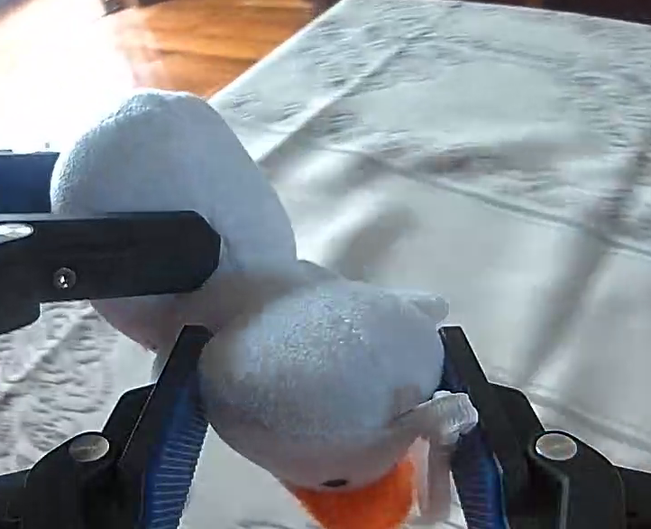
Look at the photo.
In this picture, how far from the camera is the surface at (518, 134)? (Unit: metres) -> 0.314 metres
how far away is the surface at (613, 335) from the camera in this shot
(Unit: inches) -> 8.3 inches
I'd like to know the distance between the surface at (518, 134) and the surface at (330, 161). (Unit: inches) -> 4.6 inches
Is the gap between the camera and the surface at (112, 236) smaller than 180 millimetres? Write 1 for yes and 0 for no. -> 1
